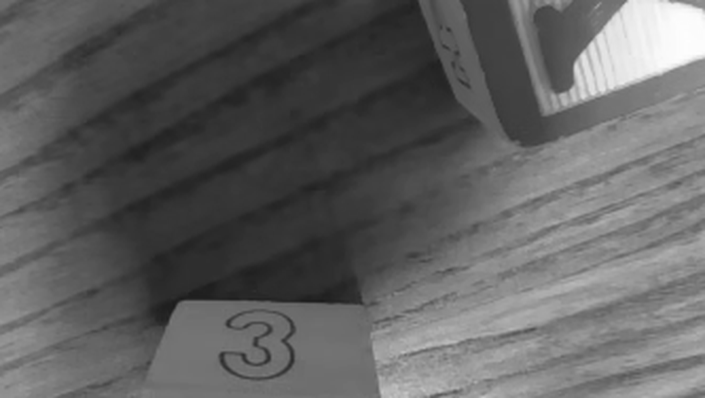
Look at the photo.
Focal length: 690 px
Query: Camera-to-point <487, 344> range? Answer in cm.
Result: 11.6
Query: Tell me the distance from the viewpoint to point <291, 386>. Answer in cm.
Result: 8.6
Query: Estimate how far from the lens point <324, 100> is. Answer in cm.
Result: 10.2
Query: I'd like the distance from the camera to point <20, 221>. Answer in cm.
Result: 10.4
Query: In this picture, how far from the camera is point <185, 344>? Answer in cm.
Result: 9.5
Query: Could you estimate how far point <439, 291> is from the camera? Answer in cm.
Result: 11.3
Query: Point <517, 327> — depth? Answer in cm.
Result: 11.5
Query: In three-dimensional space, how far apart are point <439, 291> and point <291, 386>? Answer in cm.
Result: 3.5
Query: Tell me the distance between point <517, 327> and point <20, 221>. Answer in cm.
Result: 8.2
